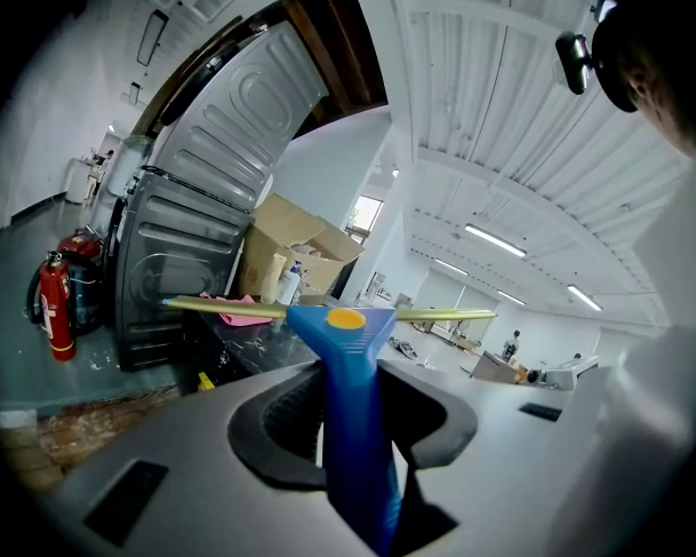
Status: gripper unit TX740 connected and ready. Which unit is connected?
TX740
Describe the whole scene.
A wide fisheye view shows a gripper holding a blue tool with a yellowish crosspiece in front of a dark table. Dark grey ribbed panels, an open cardboard box and bottles are behind it, with a red fire extinguisher on the left. The bright room has a white ribbed ceiling with strip lights, and part of a person is visible at the upper right.
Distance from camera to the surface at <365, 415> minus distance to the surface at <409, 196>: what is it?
-236.4 cm
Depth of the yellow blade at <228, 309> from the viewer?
13.6 cm
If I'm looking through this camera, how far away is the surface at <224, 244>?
68.1 cm
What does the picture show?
A gripper holds a blue-handled tool with a long yellowish blade in a large white-walled room with boxes, dark panels and a fire extinguisher.
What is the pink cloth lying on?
The pink cloth is on the dark tabletop.
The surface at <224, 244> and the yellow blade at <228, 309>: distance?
73.4 cm
